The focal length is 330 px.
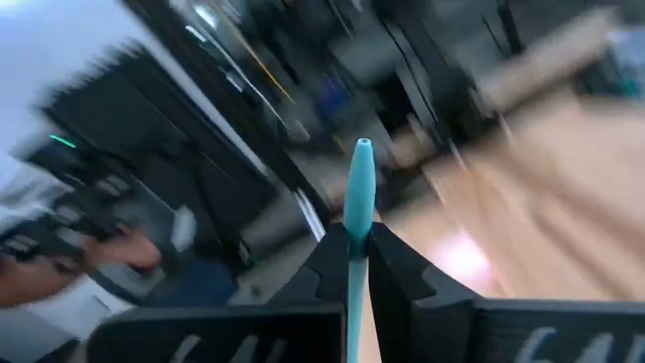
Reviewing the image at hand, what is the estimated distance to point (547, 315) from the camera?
35mm

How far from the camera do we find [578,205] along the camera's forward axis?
443 mm

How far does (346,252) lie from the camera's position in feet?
0.27

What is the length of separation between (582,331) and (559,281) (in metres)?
0.44

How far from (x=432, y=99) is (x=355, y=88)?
455 millimetres

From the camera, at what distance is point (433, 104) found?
0.63 m

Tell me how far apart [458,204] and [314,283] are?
0.55 metres

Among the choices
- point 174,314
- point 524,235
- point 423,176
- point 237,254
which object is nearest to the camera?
point 174,314

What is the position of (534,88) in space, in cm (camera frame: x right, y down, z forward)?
(41.7, -18.9, 65.8)

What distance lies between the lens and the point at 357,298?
0.10 meters

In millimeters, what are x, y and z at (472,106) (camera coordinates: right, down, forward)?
(278, -146, 634)

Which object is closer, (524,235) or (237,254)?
(524,235)

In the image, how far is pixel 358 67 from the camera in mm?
995

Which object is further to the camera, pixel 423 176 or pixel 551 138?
pixel 423 176

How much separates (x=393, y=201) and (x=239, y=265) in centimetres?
40.2

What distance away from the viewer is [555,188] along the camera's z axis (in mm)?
482

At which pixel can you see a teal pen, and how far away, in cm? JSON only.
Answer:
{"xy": [359, 192], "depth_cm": 9.5}

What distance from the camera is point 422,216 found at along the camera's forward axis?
0.60 m
